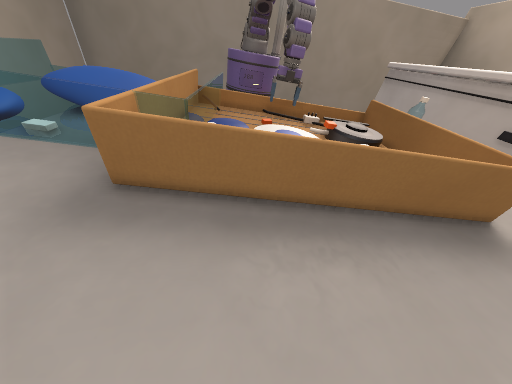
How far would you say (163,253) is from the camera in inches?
11.25

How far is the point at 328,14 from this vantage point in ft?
6.19

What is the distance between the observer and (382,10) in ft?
6.15

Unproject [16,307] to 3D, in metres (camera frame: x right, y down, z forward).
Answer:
(-0.277, 0.133, 0.208)

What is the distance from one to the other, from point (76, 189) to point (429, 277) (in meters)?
0.70

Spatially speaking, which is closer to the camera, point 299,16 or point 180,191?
point 180,191

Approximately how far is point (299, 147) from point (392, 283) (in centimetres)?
28.5

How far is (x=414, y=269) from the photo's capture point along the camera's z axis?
334 millimetres

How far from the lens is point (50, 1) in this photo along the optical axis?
4.825 ft

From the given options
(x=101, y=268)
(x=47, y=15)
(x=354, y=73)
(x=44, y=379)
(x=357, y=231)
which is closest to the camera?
(x=44, y=379)

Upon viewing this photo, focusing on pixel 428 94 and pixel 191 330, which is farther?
pixel 428 94

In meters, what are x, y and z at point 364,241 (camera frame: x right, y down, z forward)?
(0.223, 0.102, 0.371)

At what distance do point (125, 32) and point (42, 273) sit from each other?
8.985 feet

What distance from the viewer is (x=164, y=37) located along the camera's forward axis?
1973 mm

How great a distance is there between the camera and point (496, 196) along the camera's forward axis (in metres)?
0.43

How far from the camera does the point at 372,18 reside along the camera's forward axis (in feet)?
6.27

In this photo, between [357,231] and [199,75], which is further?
[199,75]

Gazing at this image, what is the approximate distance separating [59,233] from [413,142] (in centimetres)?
107.8

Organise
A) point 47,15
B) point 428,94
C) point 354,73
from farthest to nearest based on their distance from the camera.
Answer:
1. point 354,73
2. point 47,15
3. point 428,94

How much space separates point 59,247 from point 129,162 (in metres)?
0.17

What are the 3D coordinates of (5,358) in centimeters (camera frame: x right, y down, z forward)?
(-24.6, 16.4, 17.7)

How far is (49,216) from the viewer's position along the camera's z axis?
0.31 m

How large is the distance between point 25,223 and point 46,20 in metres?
2.28
